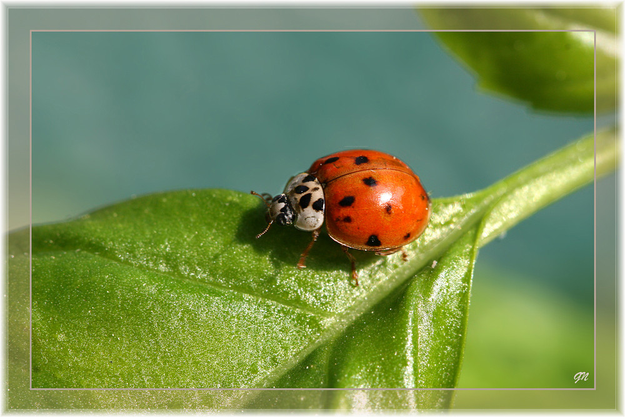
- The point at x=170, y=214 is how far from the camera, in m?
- 0.036 metres
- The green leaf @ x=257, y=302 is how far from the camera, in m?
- 0.035 metres
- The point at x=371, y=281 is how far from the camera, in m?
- 0.036 metres
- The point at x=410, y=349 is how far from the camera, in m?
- 0.033 metres
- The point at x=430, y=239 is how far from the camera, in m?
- 0.038 metres
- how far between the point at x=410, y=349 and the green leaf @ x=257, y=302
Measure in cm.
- 0.7 centimetres
